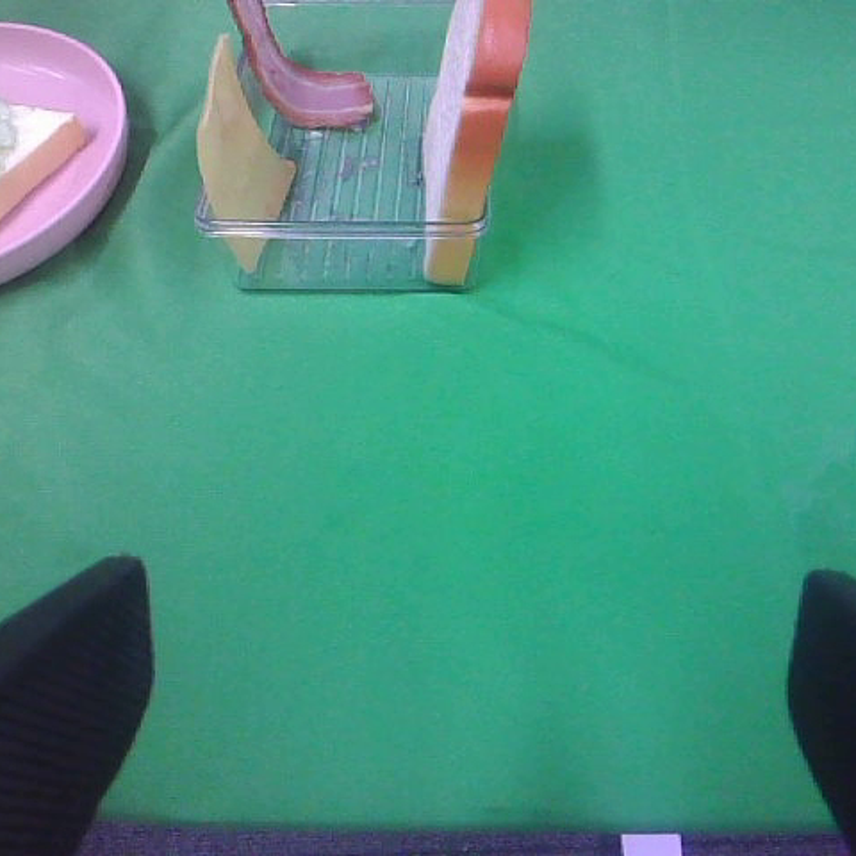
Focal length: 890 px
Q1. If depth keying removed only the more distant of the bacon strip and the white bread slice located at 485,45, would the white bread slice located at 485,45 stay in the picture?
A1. yes

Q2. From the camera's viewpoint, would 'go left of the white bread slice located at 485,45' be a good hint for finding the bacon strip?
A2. yes

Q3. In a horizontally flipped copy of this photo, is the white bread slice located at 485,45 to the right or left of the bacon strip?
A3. left

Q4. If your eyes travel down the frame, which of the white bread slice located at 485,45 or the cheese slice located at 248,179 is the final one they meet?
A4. the cheese slice

